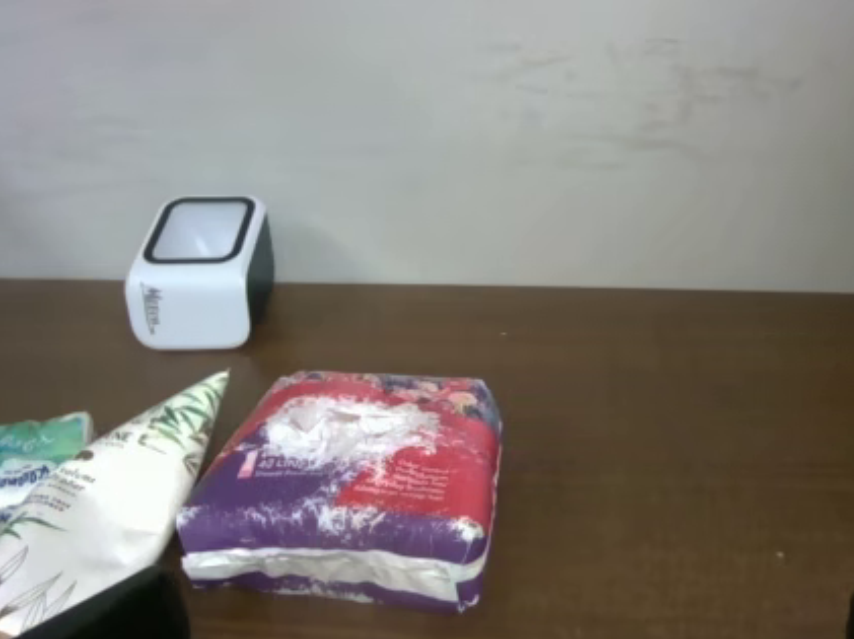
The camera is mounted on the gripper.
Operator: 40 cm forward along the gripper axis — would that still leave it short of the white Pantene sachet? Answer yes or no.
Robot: No
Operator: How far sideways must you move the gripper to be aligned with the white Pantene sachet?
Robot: Maybe 18.8 cm left.
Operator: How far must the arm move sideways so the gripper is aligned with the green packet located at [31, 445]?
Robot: Close to 26.0 cm left.
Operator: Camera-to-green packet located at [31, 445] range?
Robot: Somewhere near 35.3 cm.
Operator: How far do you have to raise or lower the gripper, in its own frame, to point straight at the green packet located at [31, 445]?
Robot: Shift 11.6 cm down.
